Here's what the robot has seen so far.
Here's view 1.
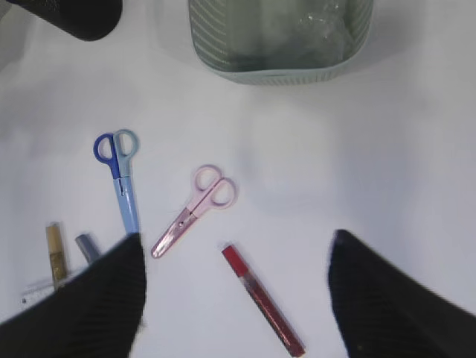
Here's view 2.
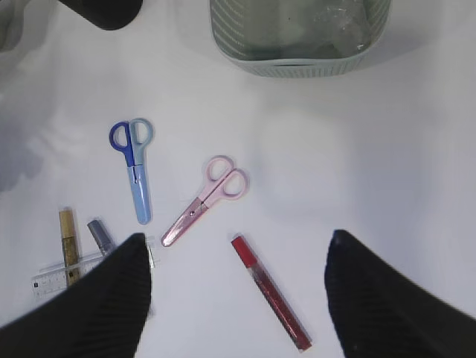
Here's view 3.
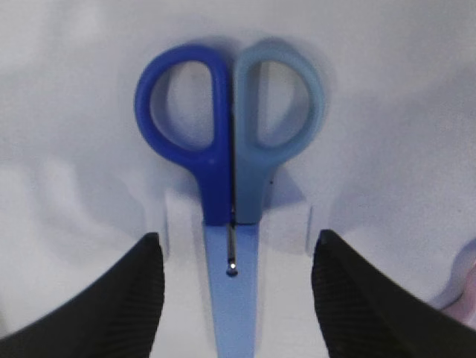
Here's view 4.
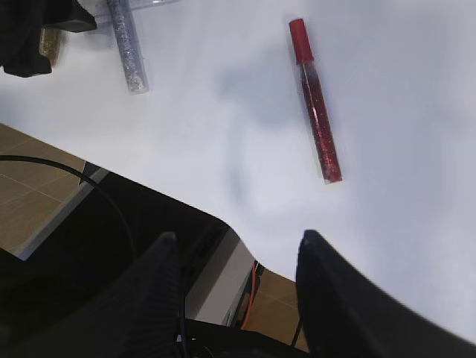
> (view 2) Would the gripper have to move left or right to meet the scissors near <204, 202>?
left
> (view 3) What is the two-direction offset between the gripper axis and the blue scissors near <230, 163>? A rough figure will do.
2 mm left, 29 mm up
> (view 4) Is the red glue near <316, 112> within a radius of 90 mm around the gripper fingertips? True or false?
false
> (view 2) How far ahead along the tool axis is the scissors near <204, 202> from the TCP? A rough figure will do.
approx. 253 mm
